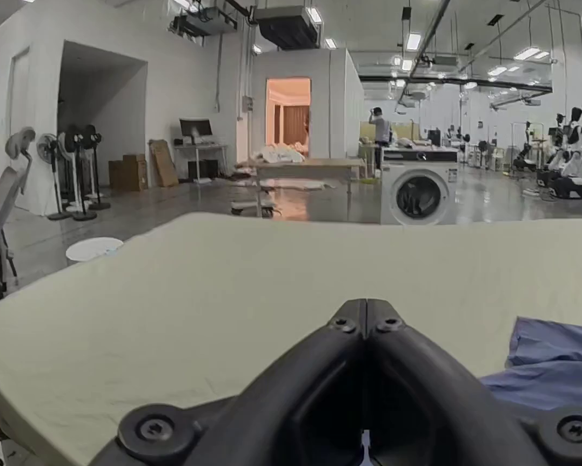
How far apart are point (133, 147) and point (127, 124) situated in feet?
1.51

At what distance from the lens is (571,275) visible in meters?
0.59

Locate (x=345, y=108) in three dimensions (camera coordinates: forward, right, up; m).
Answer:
(6.671, 1.206, 2.905)

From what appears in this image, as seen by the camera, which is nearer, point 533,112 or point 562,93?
point 562,93

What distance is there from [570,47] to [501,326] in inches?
311.56

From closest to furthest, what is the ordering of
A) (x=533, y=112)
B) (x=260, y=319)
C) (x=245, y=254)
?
(x=260, y=319), (x=245, y=254), (x=533, y=112)

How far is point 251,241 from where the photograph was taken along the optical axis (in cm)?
108.7

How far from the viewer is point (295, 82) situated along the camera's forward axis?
7.03m

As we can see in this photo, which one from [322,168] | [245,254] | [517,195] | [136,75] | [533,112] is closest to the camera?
[245,254]

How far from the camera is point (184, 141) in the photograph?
5914 millimetres

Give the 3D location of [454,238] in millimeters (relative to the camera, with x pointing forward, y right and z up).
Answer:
(1004, 583, -37)

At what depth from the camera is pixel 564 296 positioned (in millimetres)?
518

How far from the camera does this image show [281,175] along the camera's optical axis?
7.711 ft

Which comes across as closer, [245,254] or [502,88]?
[245,254]

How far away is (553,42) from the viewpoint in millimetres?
4280

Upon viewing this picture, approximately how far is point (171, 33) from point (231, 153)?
2.96 metres

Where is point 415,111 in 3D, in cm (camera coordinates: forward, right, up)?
(741.5, 337.2, 329.9)

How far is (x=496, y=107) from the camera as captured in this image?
6577 millimetres

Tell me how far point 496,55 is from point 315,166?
27.892ft

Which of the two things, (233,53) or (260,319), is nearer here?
(260,319)

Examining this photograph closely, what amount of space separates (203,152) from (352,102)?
3.85m

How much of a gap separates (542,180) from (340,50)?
542.5 centimetres

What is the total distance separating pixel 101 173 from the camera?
5.68 m
